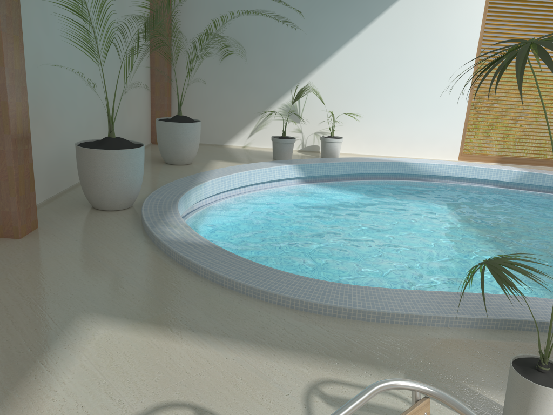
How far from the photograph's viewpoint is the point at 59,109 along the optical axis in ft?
16.8

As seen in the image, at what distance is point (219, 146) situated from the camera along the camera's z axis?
8944 millimetres

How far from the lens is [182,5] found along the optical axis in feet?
27.4

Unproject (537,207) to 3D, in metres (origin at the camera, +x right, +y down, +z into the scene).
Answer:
(3.86, 0.00, 7.10)

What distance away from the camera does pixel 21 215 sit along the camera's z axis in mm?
3937

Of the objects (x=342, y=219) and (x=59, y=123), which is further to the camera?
(x=342, y=219)

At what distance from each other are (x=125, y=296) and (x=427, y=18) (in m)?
7.42

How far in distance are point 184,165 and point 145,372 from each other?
5017mm

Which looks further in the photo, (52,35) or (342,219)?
(342,219)

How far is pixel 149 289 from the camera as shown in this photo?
324 centimetres

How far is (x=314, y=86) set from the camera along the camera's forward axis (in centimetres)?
869

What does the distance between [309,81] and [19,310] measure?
6828 millimetres

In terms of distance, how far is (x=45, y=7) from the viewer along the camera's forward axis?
15.3ft

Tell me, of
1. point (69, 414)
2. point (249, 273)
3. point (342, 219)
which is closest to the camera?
point (69, 414)

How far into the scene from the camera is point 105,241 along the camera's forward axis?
4.01 metres

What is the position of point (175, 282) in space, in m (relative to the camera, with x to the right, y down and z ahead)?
(-0.71, 0.53, 3.36)

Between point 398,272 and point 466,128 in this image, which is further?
point 466,128

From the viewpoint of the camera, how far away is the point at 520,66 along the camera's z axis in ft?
5.01

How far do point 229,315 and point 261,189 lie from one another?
4201 millimetres

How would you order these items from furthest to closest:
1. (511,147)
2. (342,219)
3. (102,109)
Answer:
(511,147), (102,109), (342,219)

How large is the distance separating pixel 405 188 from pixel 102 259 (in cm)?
539

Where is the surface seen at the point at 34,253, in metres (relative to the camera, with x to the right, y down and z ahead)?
(-1.86, 0.36, 3.68)

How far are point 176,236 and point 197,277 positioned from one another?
2.19ft
